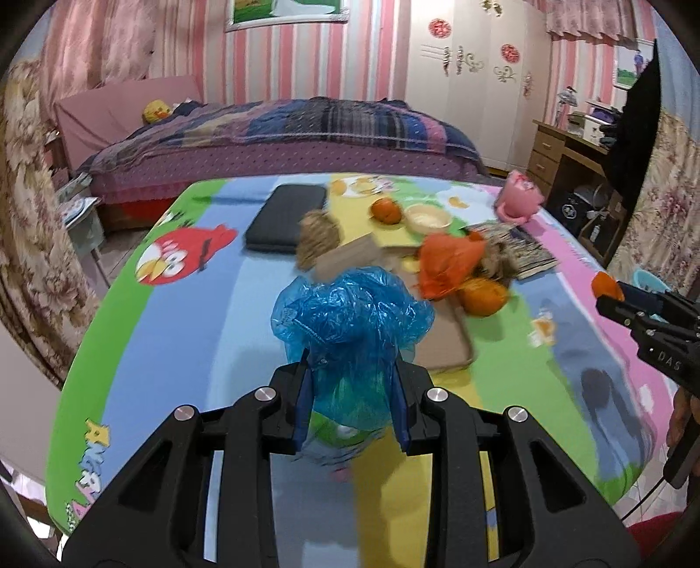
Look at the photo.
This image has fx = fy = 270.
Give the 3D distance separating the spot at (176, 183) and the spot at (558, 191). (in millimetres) 2522
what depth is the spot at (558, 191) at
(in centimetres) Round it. 158
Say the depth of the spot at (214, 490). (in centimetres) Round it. 10
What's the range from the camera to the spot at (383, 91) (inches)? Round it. 95
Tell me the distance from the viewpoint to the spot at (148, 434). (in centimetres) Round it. 12
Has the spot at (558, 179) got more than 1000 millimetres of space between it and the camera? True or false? true
